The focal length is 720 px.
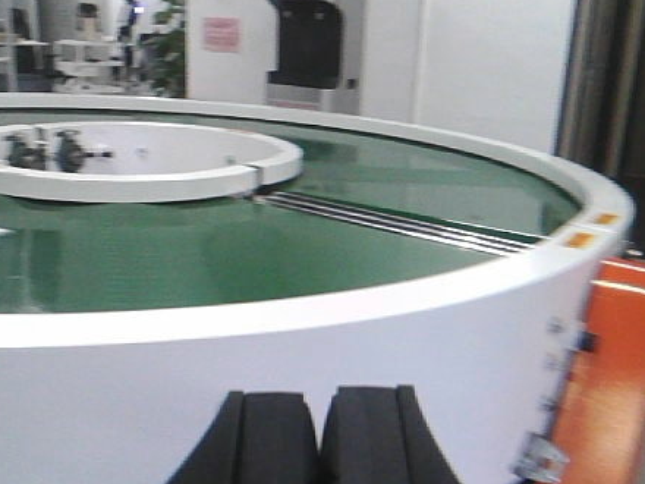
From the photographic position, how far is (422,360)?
1.955 feet

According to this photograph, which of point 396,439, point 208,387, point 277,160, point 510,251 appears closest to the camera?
point 396,439

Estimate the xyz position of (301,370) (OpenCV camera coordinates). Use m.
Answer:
(-0.015, 0.096, 0.537)

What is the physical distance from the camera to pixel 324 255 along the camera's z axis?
0.833m

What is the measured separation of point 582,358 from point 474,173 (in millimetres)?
688

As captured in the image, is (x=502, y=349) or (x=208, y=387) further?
(x=502, y=349)

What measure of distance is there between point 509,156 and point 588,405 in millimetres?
850

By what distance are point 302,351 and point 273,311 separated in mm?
40

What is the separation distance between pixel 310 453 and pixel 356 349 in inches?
17.99

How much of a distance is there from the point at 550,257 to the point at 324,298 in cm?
29.0

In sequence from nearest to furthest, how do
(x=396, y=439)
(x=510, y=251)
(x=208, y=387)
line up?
(x=396, y=439), (x=208, y=387), (x=510, y=251)

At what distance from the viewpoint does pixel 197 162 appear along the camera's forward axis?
59.75 inches

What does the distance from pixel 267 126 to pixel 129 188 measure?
3.220ft

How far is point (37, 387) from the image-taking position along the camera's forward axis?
0.472 m

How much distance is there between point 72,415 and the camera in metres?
0.483

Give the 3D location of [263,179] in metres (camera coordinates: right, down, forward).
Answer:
(-0.092, -0.098, 1.134)

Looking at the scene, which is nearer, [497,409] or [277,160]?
[497,409]

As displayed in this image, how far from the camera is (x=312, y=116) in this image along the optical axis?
197.7 centimetres

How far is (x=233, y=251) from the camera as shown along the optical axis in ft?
2.722

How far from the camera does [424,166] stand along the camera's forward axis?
1.482 m

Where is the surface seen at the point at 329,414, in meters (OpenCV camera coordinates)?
(0.001, 0.027, 0.112)

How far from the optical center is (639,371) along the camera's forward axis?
2.437ft

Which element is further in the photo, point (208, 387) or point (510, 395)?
point (510, 395)
